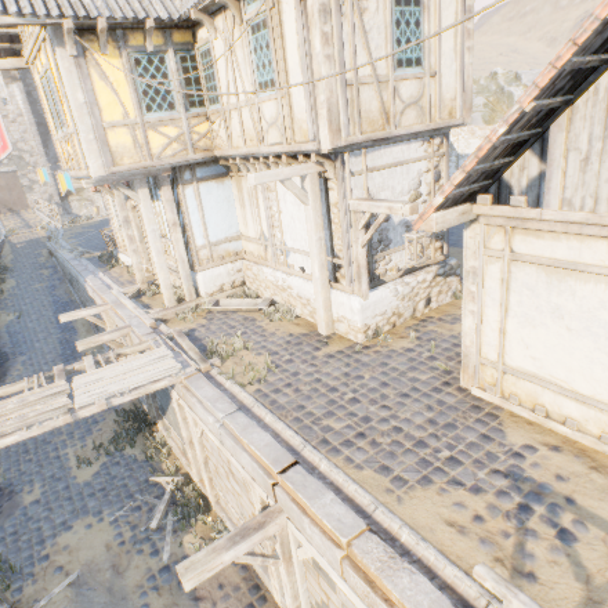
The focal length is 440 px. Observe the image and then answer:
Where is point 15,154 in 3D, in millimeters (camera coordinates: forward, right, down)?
(43709, -29171, -15098)

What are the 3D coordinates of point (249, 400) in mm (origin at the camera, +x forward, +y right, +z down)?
(7878, -996, 1733)

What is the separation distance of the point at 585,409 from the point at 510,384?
3.40ft

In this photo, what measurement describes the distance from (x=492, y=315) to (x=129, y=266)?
1466 centimetres

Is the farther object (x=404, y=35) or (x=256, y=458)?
(x=404, y=35)

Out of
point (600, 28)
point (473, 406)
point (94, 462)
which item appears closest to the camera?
point (600, 28)

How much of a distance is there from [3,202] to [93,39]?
44.0 meters

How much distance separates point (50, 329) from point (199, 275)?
11.4 m

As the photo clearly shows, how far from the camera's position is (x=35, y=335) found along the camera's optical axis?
63.2ft

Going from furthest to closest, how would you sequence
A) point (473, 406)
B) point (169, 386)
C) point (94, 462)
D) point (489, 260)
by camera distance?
point (94, 462) → point (169, 386) → point (473, 406) → point (489, 260)

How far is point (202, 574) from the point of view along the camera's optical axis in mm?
5288

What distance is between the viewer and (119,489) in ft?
35.4

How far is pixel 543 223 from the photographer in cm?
565

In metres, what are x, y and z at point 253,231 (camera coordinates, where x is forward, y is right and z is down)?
(12.33, -1.43, -2.01)

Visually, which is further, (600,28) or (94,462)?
(94,462)

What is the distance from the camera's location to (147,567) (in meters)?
8.71

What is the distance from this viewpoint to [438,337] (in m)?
9.37

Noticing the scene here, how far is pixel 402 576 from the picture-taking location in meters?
4.49

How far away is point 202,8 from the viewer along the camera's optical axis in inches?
363

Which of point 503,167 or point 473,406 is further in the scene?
point 473,406

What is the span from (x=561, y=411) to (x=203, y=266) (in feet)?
30.7

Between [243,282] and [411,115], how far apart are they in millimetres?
6636

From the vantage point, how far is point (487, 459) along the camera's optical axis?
6049mm
